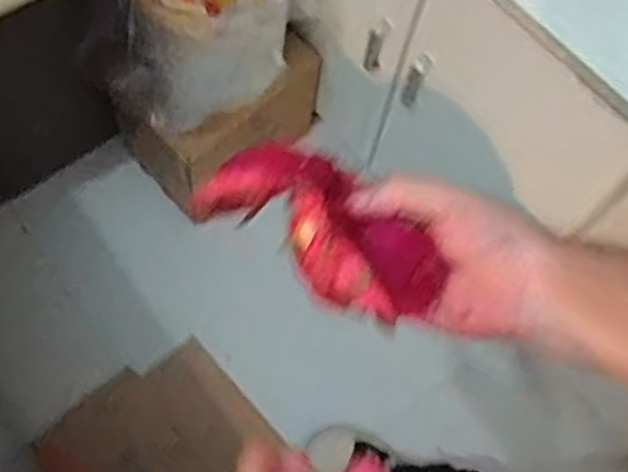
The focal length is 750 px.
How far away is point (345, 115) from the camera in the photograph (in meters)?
1.466

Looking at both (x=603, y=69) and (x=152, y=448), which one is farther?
(x=152, y=448)

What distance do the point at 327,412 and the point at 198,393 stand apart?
0.274 meters

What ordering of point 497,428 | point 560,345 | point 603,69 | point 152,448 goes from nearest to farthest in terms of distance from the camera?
point 560,345, point 603,69, point 152,448, point 497,428

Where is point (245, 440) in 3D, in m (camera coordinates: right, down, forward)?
(-0.122, 0.360, 1.308)

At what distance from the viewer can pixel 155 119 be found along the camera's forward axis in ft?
3.961

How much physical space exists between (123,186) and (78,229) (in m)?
0.199

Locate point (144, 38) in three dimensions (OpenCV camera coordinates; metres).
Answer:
(-0.252, -0.291, 1.104)

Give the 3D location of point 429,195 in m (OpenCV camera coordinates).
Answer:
(0.061, -0.022, 0.424)

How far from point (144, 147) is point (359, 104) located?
1.346 feet

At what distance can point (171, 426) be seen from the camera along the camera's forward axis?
1287mm

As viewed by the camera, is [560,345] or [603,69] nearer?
[560,345]

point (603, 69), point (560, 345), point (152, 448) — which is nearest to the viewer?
point (560, 345)

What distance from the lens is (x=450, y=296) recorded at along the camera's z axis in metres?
0.429

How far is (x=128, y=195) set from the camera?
57.67 inches

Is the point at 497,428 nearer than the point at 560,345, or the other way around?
the point at 560,345

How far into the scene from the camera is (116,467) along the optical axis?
1231 millimetres

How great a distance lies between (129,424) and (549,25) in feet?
2.910

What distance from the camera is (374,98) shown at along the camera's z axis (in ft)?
4.651

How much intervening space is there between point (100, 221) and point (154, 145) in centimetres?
19.7

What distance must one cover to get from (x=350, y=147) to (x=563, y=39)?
2.121ft

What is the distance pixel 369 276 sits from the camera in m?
0.385

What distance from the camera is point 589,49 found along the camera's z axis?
874 millimetres
